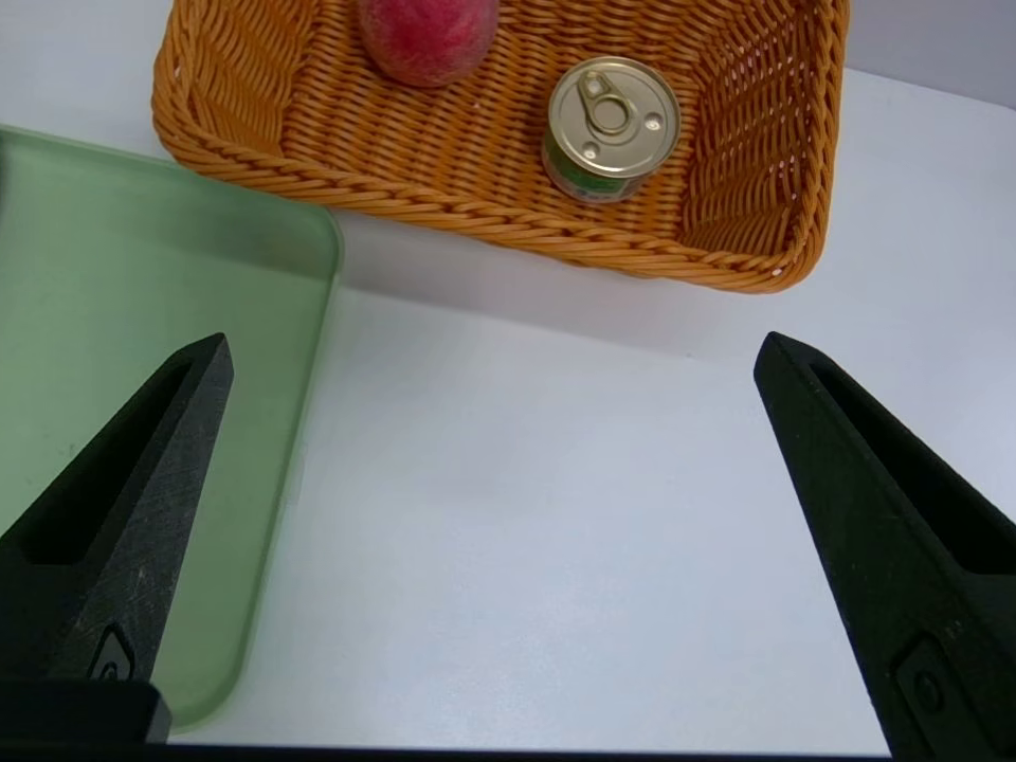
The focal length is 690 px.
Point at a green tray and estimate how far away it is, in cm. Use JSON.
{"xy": [142, 257], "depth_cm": 35.5}
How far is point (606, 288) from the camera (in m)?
0.379
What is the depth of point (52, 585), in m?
0.068
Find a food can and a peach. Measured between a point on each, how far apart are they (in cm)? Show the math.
Food can: at (612, 133), depth ≈ 34.0 cm
Peach: at (429, 35), depth ≈ 32.1 cm
Offset across the image ≈ 9.9 cm
Depth offset = 34.0 - 32.1 = 1.9 cm
Distance = √(offset across the image² + depth offset²) = √(9.9² + 1.9²) = 10.1 cm
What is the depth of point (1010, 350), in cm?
39.7
